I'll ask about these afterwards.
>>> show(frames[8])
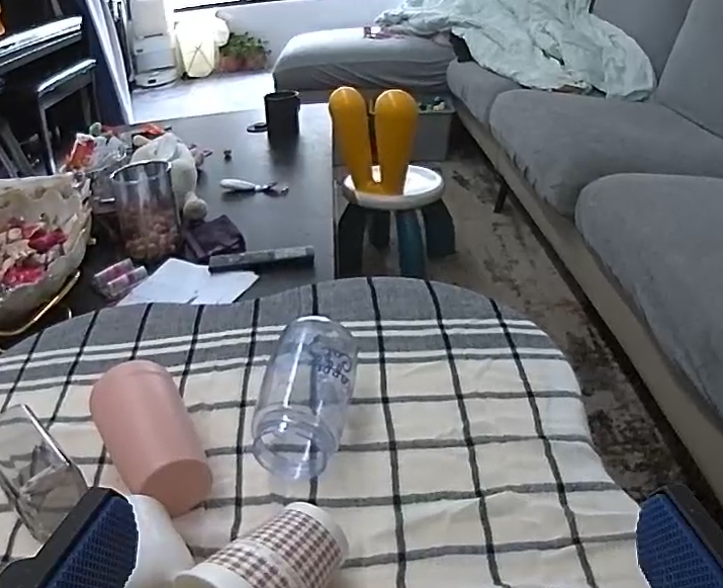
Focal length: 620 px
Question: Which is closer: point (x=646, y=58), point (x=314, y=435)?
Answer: point (x=314, y=435)

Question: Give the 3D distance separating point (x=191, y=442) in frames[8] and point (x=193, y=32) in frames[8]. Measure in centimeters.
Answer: about 468.4 centimeters

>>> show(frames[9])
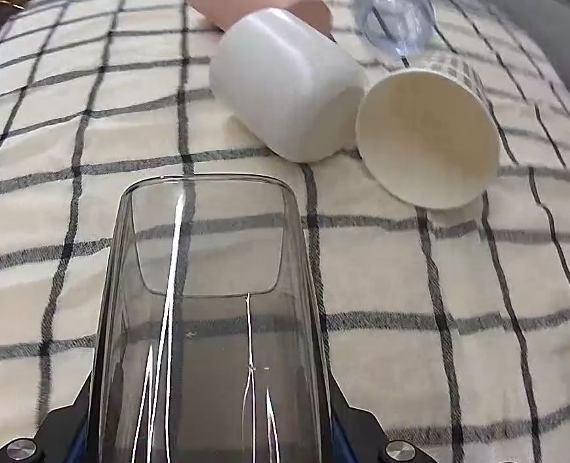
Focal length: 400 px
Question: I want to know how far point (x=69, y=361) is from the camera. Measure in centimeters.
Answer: about 14.1 centimeters

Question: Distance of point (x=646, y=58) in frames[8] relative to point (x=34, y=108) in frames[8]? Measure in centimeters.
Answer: about 245.2 centimeters

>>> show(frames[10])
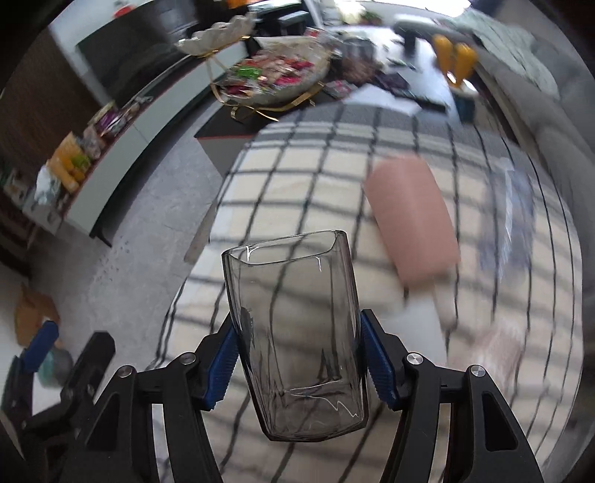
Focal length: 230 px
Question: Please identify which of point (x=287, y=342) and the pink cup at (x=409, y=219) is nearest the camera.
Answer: point (x=287, y=342)

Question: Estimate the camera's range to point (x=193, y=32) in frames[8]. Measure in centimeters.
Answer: about 440.9 centimeters

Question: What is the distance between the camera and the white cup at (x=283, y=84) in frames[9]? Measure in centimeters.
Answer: about 17.7 centimeters

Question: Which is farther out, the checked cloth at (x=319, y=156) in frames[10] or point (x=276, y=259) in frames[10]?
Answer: the checked cloth at (x=319, y=156) in frames[10]

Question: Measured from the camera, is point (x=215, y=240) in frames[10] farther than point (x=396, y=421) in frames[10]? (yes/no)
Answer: yes

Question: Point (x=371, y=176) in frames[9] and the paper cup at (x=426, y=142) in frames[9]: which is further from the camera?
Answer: point (x=371, y=176) in frames[9]

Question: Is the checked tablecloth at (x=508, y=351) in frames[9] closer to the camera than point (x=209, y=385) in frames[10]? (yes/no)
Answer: no

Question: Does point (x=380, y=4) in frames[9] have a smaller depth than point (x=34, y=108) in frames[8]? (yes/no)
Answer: yes

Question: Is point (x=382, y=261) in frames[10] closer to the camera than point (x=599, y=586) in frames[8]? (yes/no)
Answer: yes

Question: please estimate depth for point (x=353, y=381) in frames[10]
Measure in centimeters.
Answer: about 8.9 centimeters

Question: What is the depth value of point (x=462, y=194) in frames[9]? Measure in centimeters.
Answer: about 18.9 centimeters

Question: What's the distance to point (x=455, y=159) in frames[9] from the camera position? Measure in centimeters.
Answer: about 18.1 centimeters

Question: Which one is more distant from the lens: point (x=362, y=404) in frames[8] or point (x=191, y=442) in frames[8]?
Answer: point (x=362, y=404) in frames[8]

